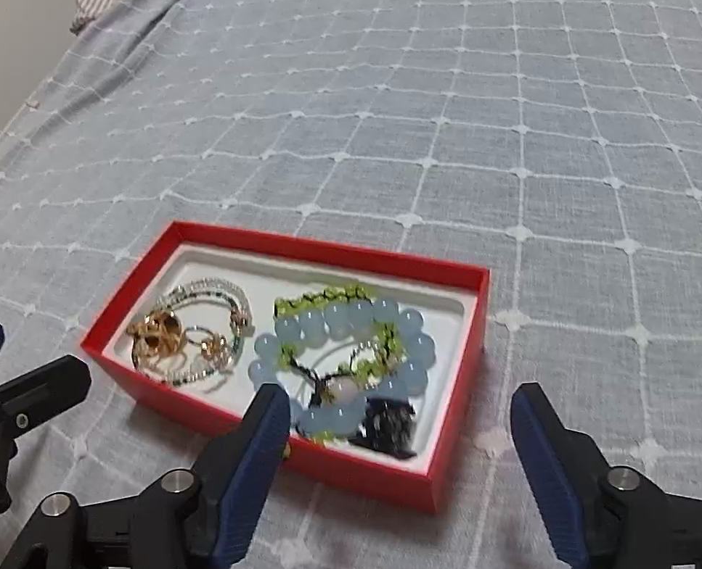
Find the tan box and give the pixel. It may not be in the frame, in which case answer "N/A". N/A
Compared with pixel (397, 129), is pixel (528, 301) closer to the camera? yes
Where in the image do you see the open red box, and how far from the camera (in cm)? It may not be in the frame, in which case answer "N/A". (358, 473), 15.4 cm
